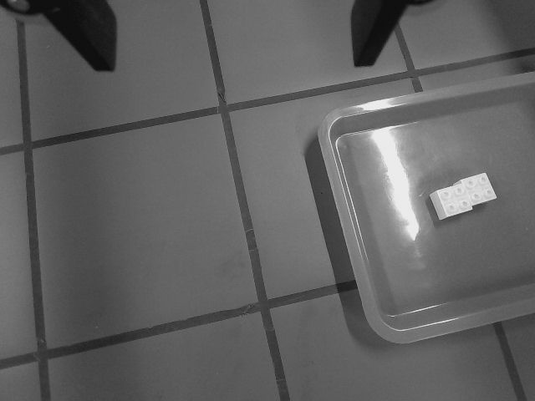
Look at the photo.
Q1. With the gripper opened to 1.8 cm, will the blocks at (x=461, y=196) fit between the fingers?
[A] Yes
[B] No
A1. B

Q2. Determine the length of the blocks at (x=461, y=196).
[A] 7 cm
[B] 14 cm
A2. A

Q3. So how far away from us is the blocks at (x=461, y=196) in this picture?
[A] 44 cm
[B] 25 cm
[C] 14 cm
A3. A

